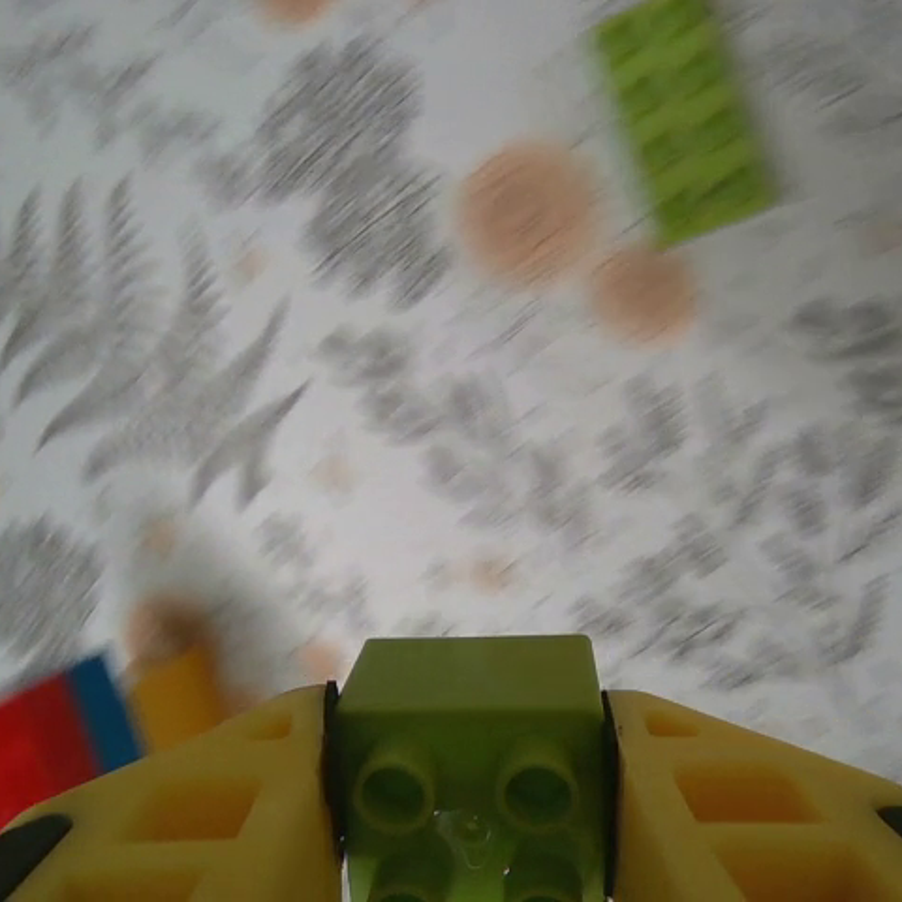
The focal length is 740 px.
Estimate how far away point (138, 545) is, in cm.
26.5
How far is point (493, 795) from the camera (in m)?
0.082
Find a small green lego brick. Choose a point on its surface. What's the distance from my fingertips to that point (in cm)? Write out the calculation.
Where the fingertips would meet: at (471, 729), depth ≈ 9.3 cm
Small green lego brick: at (688, 130), depth ≈ 20.2 cm
Forward = object depth - fingertip depth = 20.2 - 9.3 = 10.9 cm
Right of the fingertips ≈ 6.1 cm
Down from the fingertips ≈ -12.4 cm
Distance = √(forward² + right² + down²) = √(10.9² + 6.1² + (-12.4)²) = 17.6 cm
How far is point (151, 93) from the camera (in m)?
0.243
